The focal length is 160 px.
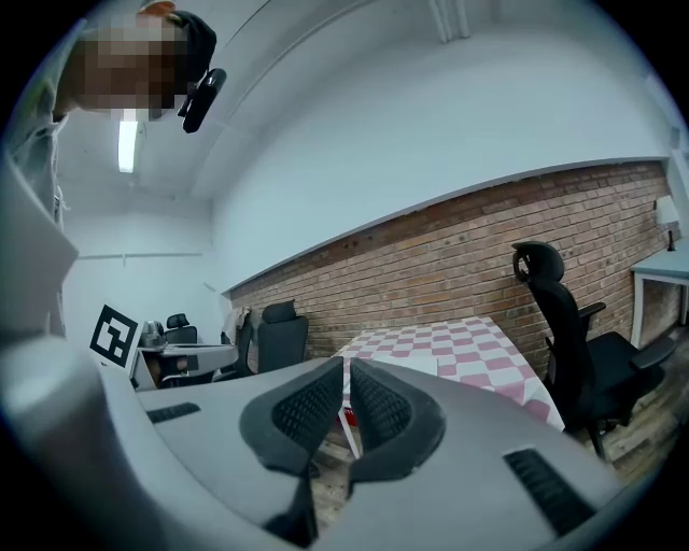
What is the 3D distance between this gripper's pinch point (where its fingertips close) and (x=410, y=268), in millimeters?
936

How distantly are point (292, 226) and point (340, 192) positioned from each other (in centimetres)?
49.9

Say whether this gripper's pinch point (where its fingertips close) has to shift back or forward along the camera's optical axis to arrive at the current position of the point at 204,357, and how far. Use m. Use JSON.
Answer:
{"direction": "forward", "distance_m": 0.036}

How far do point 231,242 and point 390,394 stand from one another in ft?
8.061

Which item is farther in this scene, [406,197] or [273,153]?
[273,153]

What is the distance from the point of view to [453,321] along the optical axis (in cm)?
81.5

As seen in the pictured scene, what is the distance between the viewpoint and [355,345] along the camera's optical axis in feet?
2.871

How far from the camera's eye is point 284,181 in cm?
129.5

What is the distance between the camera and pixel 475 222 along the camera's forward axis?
0.739 meters

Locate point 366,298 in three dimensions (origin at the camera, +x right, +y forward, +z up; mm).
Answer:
(140, 1110, -159)

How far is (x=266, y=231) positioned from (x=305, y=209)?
0.542m

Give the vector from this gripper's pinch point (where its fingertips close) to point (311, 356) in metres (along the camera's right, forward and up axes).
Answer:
(-0.319, 1.317, -0.712)

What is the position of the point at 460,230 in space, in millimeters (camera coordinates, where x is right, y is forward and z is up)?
(637, 786, 251)

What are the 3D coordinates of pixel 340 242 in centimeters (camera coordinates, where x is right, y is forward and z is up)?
(-4.1, 119.2, 24.5)

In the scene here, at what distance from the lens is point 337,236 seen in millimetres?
1060

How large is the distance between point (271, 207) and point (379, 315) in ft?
4.432

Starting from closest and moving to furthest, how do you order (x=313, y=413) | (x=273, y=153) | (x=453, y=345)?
(x=313, y=413), (x=453, y=345), (x=273, y=153)

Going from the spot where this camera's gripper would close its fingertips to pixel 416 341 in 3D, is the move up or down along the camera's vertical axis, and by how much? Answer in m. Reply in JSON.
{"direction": "down", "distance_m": 0.268}

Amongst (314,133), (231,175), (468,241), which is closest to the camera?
(468,241)

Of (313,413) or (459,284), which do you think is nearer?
(313,413)

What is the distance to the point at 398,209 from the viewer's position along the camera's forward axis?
2.736 feet

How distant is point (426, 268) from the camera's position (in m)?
0.899

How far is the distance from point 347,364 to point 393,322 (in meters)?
0.470

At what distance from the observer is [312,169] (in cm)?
112.3

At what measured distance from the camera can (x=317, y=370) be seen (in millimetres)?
84

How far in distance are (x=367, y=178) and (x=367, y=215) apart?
24.5 cm

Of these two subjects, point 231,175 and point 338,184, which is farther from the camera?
point 231,175
